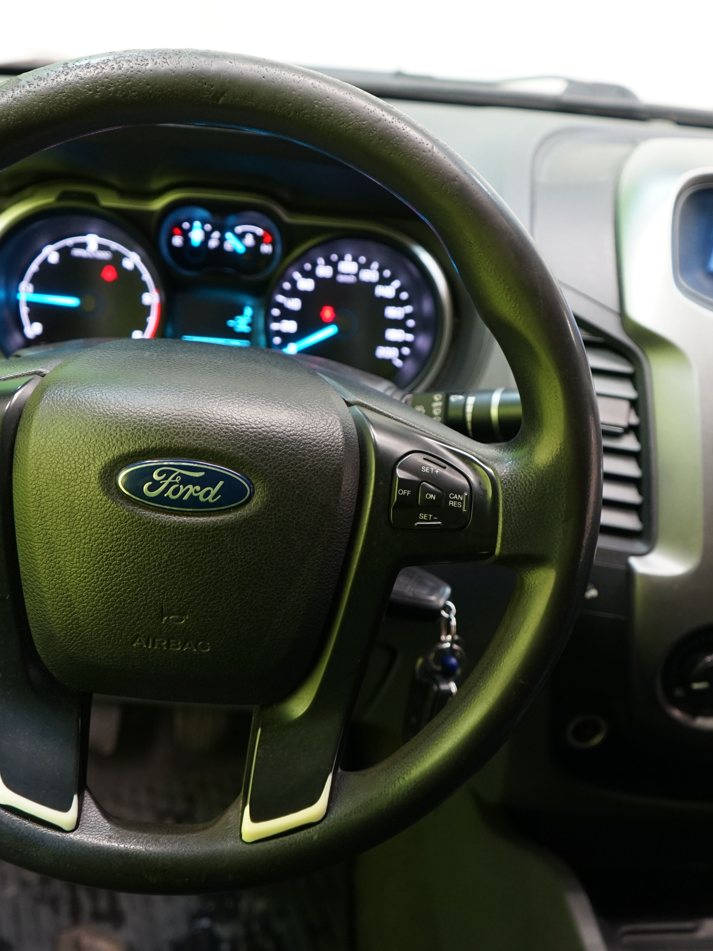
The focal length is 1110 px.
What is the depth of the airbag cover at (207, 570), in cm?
51.8
